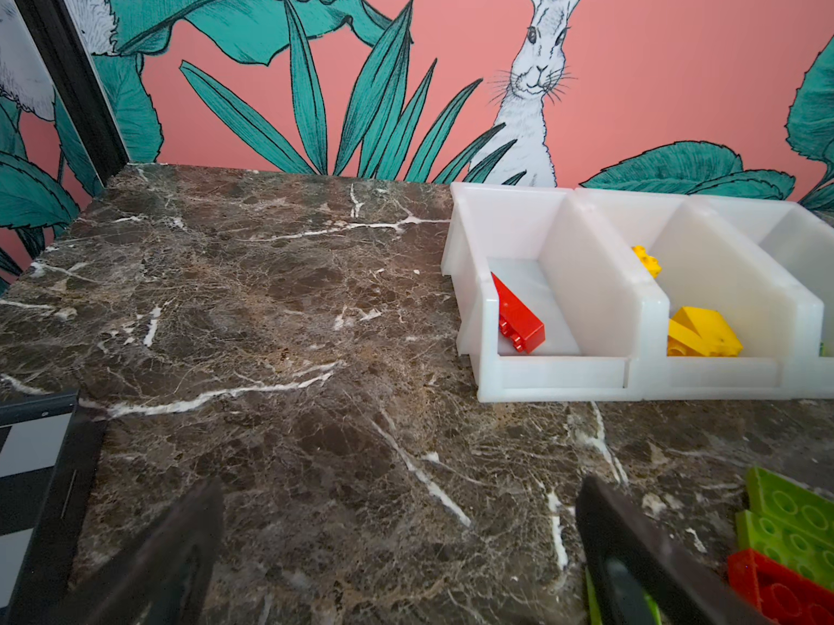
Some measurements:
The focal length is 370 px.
Input: Horizontally in the image, which side of the gripper is the yellow lego at column 705, row 322 on?
Output: Right
Input: Is the green brick at column 795, row 508 located up or down from the yellow lego at column 705, row 322, as seen in the picture?
Output: Down
Input: moving the gripper 350 mm forward: do the fingertips end up short of the yellow lego at column 705, row 322?
Output: No
